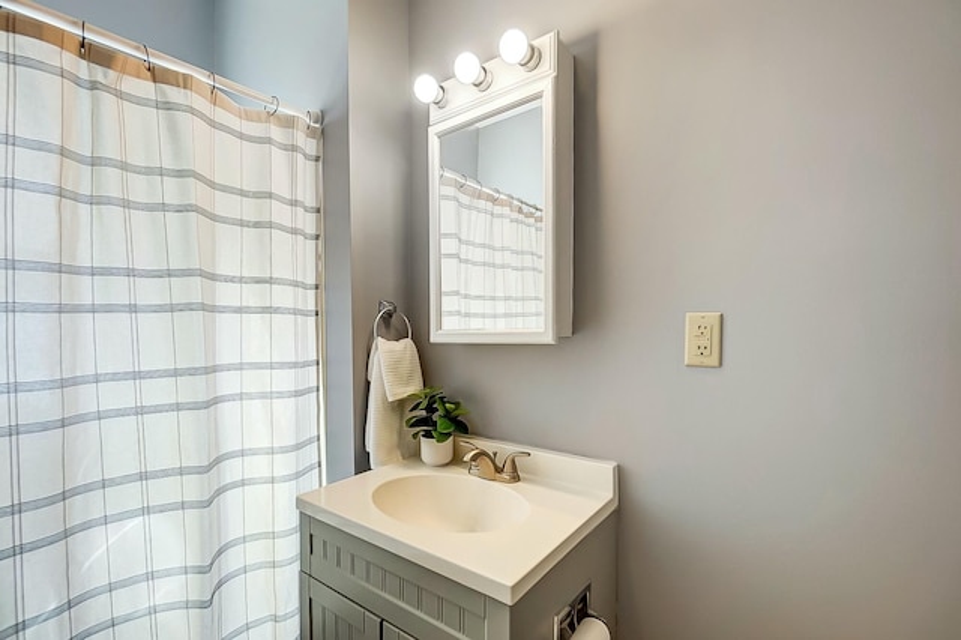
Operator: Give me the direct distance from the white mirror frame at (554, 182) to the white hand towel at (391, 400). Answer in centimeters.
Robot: Around 64.7 cm
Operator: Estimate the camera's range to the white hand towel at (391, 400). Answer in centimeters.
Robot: Around 131.0 cm
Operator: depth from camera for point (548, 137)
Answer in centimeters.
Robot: Around 112.3 cm
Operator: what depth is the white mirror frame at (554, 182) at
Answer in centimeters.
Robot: Around 111.9 cm
